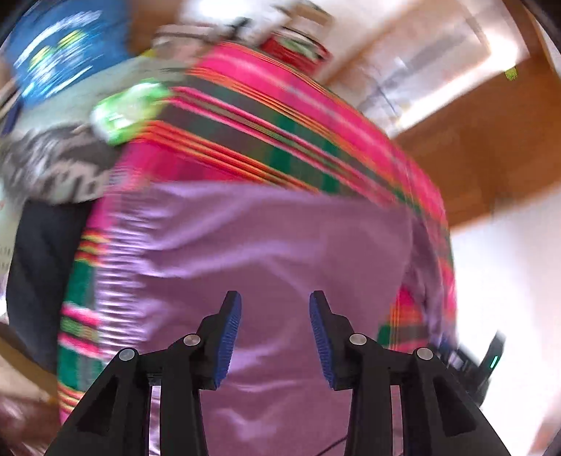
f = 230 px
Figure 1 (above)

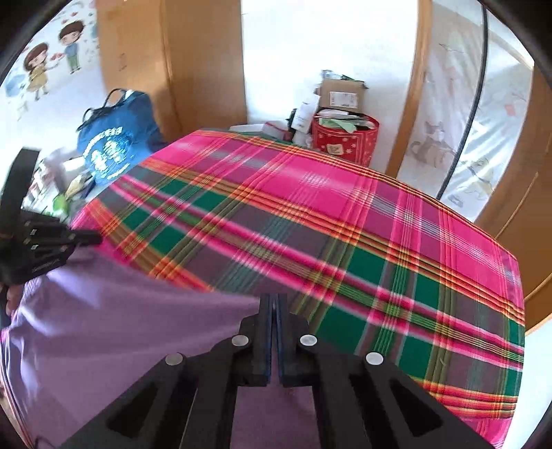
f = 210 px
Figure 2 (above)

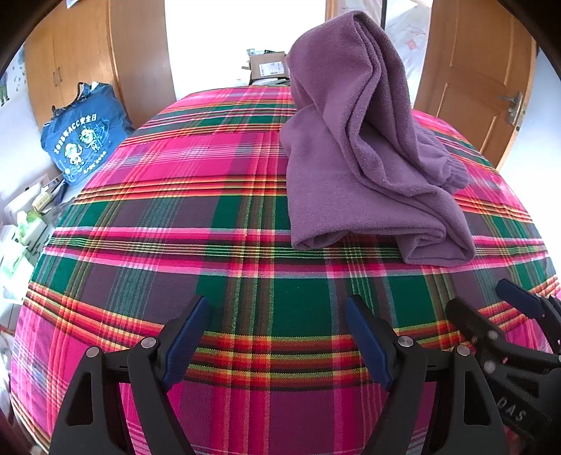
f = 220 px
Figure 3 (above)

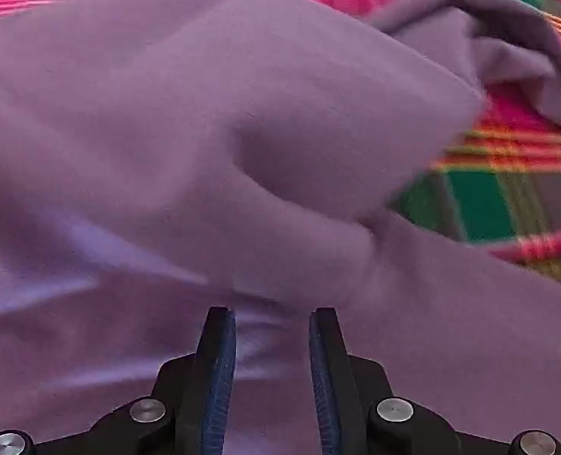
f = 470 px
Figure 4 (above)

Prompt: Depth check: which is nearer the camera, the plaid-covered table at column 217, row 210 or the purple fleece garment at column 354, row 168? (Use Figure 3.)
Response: purple fleece garment

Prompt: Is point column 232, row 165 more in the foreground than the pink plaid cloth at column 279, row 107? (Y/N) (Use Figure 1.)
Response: Y.

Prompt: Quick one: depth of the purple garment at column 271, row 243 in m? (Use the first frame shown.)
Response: 0.211

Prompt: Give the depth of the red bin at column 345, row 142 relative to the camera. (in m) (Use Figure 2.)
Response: 0.787

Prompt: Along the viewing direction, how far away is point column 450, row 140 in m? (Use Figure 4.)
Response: 0.137

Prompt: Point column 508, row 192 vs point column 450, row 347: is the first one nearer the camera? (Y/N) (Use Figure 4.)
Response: N.

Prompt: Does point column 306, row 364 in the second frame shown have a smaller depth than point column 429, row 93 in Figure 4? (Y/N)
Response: Y.

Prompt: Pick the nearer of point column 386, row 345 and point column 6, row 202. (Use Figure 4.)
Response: point column 6, row 202

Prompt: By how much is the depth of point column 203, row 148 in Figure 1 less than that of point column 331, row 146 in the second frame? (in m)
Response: 0.620

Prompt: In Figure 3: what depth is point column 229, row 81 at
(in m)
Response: 1.032

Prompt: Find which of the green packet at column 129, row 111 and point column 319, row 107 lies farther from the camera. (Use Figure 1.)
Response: point column 319, row 107

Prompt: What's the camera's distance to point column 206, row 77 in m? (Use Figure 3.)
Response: 0.997

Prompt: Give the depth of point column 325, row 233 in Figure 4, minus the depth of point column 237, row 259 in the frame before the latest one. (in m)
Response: -0.022

